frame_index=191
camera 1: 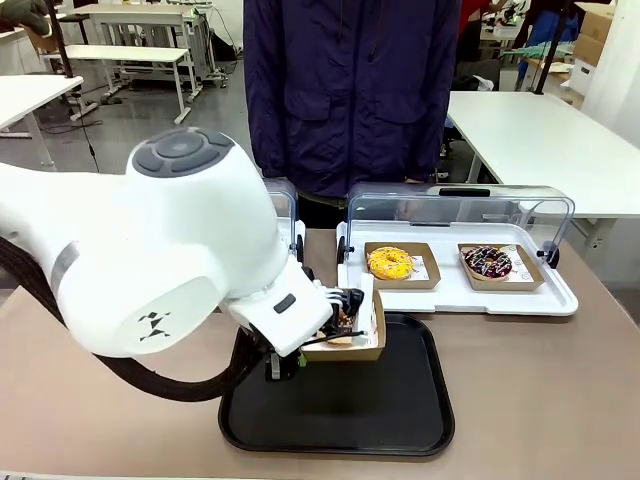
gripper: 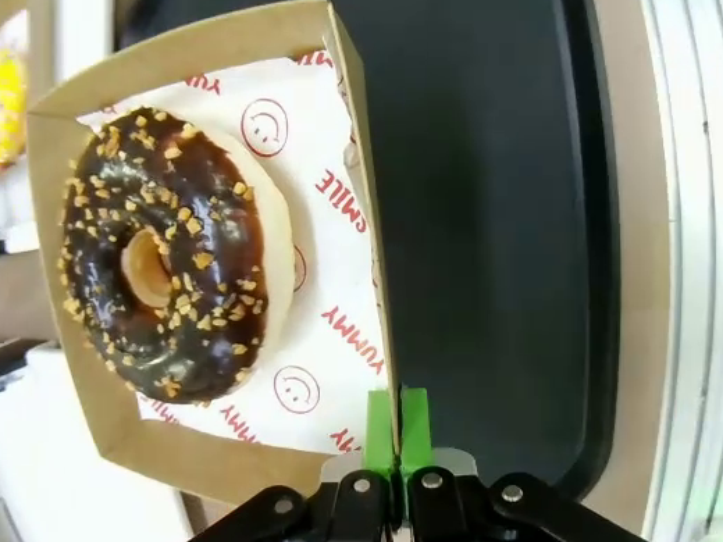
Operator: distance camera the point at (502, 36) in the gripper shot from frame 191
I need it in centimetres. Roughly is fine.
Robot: 22 centimetres
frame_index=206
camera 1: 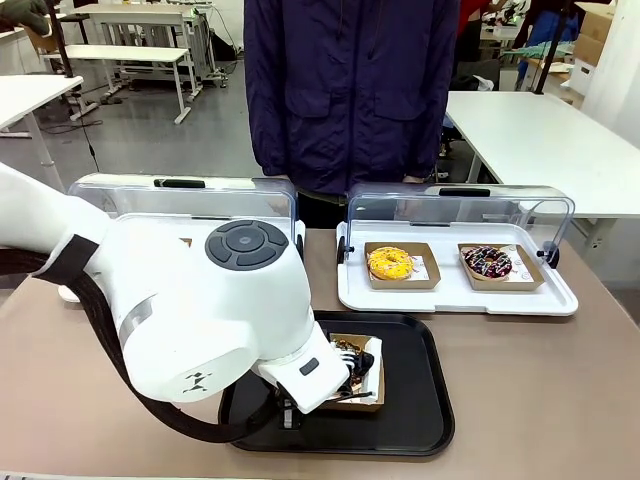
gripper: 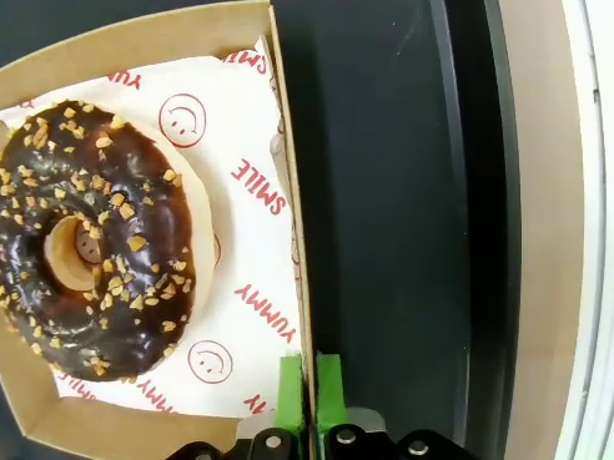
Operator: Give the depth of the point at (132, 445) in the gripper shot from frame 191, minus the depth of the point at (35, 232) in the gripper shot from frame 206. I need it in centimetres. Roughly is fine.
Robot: 6 centimetres
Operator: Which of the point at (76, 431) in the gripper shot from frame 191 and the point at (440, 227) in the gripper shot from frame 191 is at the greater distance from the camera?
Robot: The point at (76, 431) in the gripper shot from frame 191
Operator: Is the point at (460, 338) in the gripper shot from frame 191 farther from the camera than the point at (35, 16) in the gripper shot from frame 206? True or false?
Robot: True
